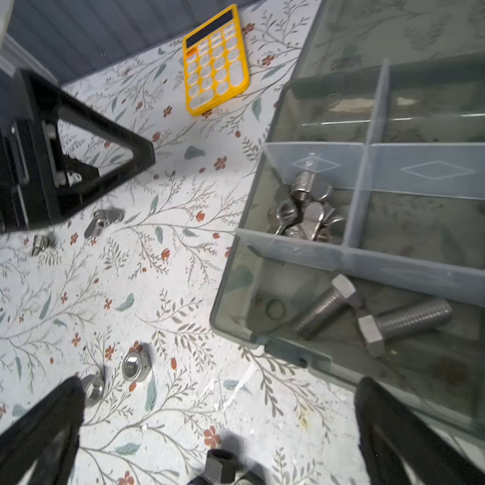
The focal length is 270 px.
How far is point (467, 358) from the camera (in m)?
0.15
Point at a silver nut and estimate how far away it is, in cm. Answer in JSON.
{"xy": [311, 187], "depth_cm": 20.7}
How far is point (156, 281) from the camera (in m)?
0.29
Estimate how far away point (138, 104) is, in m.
0.43
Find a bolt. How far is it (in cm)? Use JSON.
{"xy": [340, 298], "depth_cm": 17.7}
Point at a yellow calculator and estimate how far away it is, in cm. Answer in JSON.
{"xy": [214, 46], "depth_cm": 35.5}
